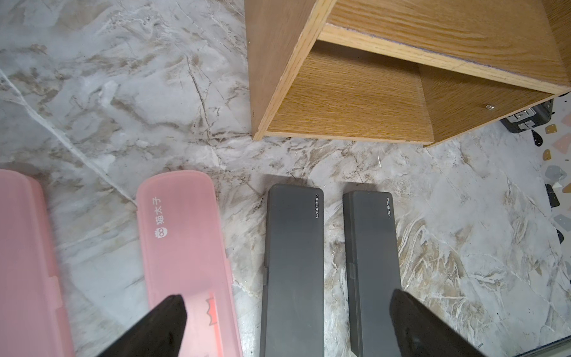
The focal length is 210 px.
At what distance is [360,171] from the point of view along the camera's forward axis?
325 millimetres

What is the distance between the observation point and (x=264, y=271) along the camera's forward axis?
235 mm

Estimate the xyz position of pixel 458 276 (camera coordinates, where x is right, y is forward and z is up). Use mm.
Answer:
(288, 348, -153)

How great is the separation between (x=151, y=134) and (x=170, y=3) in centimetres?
16.9

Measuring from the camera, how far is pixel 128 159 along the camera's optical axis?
0.230 metres

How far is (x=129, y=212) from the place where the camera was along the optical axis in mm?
221

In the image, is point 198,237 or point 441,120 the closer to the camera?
point 198,237

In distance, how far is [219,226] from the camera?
0.231 metres

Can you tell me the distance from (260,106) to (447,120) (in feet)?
0.989

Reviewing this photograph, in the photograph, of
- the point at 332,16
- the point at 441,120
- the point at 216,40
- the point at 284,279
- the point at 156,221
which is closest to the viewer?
the point at 332,16

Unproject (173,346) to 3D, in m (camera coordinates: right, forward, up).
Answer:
(-0.045, 0.085, -0.063)

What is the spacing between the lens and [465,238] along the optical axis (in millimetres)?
371

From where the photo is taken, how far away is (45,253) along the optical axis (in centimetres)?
18.9

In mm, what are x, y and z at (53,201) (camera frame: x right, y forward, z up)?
(-218, 203, -20)

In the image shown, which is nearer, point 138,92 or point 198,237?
point 198,237

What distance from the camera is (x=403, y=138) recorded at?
1.110ft

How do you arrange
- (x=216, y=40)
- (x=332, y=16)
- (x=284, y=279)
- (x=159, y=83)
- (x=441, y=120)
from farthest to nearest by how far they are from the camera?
(x=441, y=120) > (x=216, y=40) > (x=159, y=83) > (x=284, y=279) > (x=332, y=16)

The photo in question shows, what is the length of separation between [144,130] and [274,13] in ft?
0.584

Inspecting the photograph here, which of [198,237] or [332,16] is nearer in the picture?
[332,16]

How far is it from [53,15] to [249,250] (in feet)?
1.042

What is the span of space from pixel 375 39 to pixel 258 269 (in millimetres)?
233

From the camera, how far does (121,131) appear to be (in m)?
0.233

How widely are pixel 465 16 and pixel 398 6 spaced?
3.02 inches
